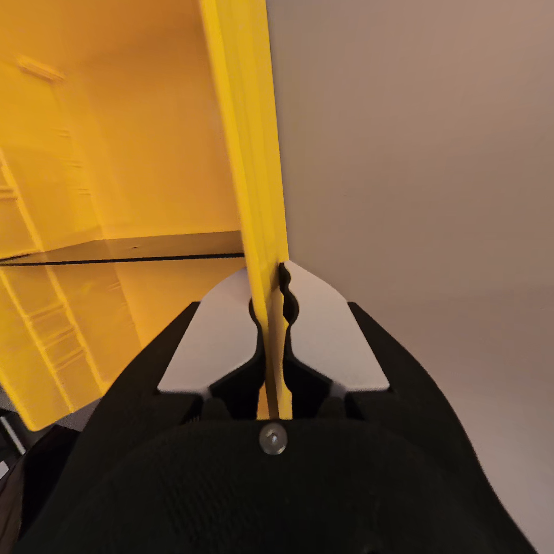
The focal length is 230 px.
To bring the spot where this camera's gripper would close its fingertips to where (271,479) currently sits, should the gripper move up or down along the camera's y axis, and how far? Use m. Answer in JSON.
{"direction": "down", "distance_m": 0.046}

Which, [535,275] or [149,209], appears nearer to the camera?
[535,275]

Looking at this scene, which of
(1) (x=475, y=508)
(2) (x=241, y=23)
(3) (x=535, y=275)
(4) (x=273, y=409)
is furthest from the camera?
(3) (x=535, y=275)

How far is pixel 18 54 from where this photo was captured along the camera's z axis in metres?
0.155

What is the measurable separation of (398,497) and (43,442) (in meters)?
0.968

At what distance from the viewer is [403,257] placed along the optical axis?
0.162 metres

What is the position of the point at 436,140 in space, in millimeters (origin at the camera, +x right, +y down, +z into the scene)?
(93, -79, 135)

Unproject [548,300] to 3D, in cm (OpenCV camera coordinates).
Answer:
(17.2, 1.5, 14.7)

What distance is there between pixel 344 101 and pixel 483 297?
15.7 cm

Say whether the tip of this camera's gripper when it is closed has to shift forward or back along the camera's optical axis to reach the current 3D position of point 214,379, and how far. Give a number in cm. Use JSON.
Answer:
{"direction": "back", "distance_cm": 7.9}

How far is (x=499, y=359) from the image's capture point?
0.549ft

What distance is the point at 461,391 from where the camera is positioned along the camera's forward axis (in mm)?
184

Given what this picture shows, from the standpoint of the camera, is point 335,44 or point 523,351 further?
point 523,351

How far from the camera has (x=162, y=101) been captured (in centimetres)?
16.1

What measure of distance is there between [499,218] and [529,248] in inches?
1.01

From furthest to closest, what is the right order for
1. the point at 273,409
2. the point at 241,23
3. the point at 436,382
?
the point at 436,382
the point at 273,409
the point at 241,23

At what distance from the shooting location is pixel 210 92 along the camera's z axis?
0.152 m

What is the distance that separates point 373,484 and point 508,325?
0.591 feet

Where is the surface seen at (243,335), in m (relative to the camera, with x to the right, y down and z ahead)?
(-0.012, 0.020, 0.081)

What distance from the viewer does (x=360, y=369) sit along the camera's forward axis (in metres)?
0.069

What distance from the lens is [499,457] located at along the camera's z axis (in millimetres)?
194

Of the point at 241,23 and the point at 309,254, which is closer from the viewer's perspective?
the point at 241,23

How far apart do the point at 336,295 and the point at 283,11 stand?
0.547 ft

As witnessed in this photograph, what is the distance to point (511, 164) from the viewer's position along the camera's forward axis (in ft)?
0.426

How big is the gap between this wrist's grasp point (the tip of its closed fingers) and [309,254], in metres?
0.045

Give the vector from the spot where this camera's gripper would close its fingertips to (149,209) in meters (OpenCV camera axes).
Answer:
(-0.104, -0.049, 0.046)

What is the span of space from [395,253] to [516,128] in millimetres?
87
